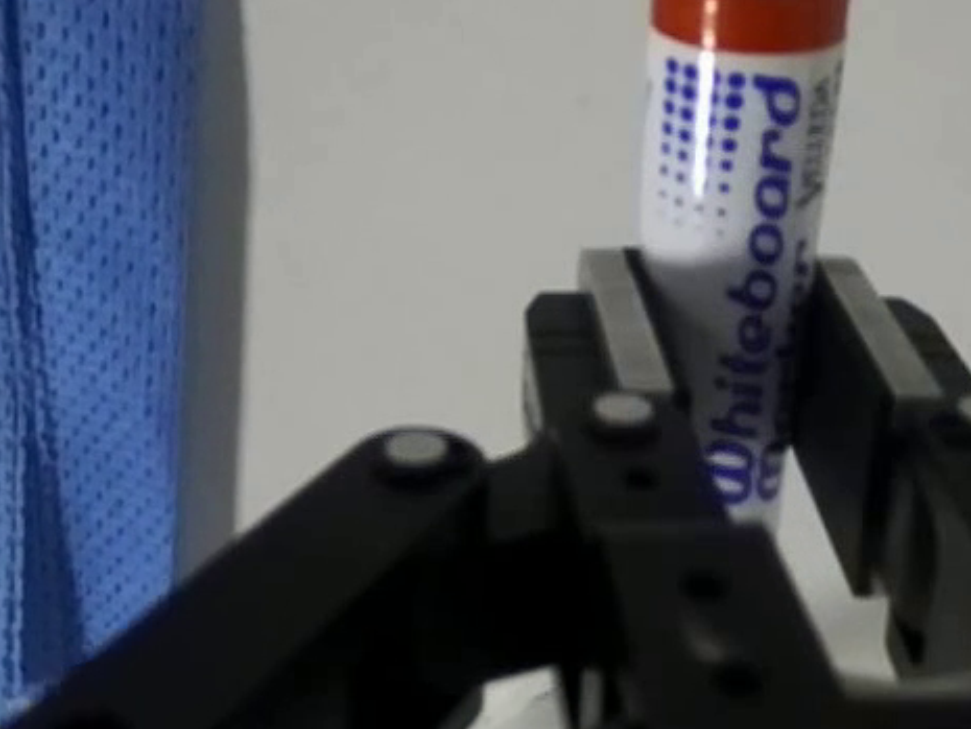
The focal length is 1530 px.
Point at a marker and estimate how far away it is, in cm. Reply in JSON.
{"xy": [754, 3], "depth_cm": 14.5}
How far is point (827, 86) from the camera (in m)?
0.151
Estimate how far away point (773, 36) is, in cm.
14.6
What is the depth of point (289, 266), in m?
0.247
